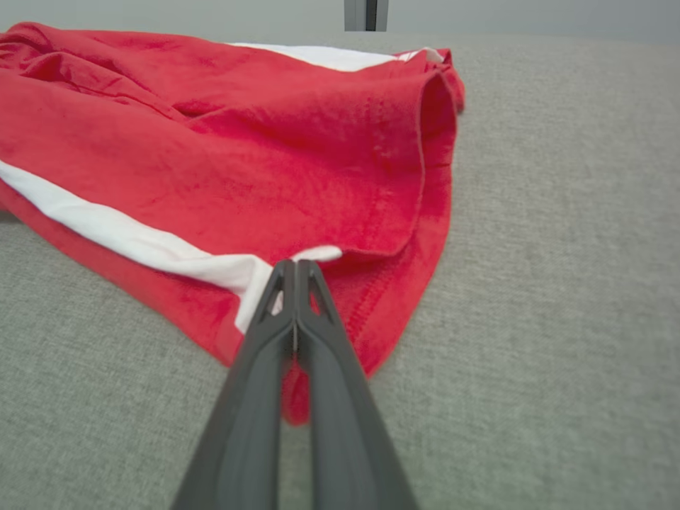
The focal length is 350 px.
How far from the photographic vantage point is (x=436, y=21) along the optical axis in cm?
57.1

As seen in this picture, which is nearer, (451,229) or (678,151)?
(451,229)

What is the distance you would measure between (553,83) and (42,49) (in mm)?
341

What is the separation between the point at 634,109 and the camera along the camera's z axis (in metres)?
0.21

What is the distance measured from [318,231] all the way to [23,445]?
0.413 feet

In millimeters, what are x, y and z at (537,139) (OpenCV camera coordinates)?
(99, -58, 184)

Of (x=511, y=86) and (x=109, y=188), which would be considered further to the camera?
(x=511, y=86)

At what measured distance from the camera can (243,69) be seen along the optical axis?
21.7 centimetres

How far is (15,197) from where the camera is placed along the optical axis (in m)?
0.14

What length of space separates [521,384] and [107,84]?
0.25 meters

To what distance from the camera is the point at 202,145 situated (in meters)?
0.15

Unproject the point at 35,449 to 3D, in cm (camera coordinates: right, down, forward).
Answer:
(-9.8, 6.4, 9.9)

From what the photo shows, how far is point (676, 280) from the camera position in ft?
0.43

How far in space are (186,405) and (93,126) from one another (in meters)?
0.14

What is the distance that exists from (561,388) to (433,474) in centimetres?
4.7

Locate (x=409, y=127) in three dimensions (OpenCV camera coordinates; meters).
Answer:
(0.026, -0.049, 0.135)

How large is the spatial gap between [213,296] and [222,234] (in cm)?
2.7

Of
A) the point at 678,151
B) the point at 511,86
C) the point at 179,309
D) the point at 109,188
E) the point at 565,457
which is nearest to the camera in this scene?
the point at 565,457

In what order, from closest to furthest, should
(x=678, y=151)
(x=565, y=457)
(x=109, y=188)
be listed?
(x=565, y=457) < (x=109, y=188) < (x=678, y=151)

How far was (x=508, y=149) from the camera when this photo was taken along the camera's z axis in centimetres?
17.9

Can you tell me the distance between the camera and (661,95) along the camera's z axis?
218 millimetres

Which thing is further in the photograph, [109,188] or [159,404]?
[109,188]

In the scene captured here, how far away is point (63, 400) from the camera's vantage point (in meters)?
0.11
